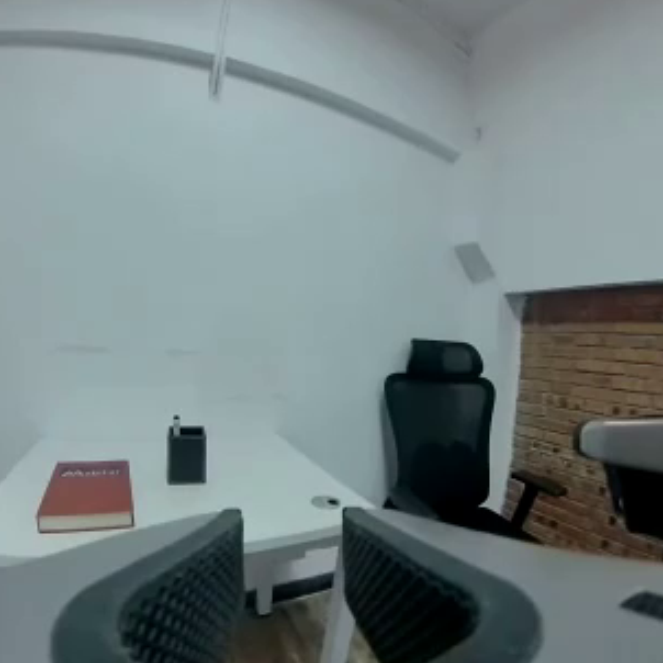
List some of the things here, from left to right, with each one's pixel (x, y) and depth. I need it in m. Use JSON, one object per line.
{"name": "red book", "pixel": [80, 495], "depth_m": 0.522}
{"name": "black pen holder", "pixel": [185, 444], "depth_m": 0.695}
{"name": "black office chair", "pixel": [440, 411], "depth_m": 1.262}

